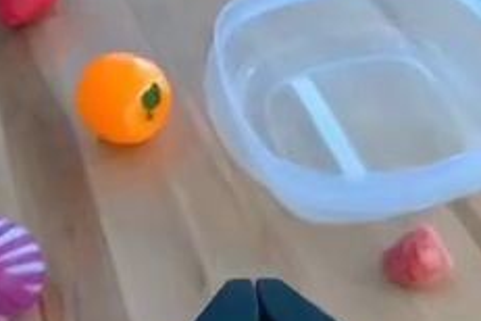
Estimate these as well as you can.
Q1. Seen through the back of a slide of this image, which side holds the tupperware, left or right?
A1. left

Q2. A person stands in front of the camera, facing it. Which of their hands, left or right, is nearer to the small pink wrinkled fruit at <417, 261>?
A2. left

